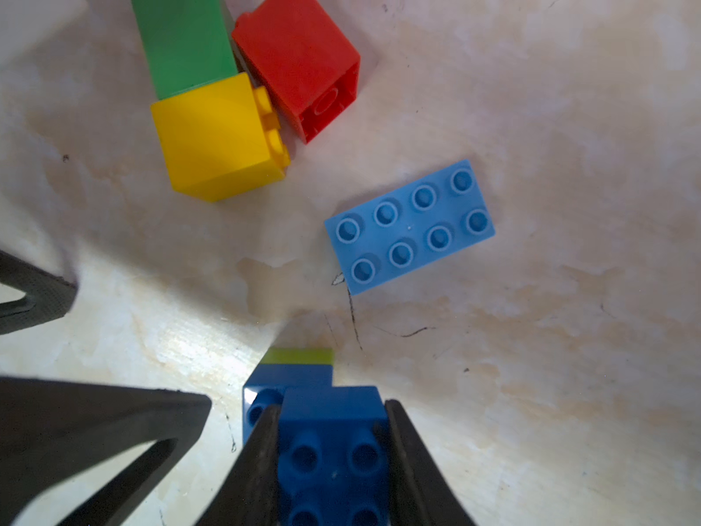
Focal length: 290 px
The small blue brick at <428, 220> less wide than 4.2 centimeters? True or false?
True.

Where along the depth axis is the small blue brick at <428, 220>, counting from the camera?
Somewhere near 12.1 centimeters.

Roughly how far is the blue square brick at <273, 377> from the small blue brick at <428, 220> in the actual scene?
Around 8.4 centimeters.

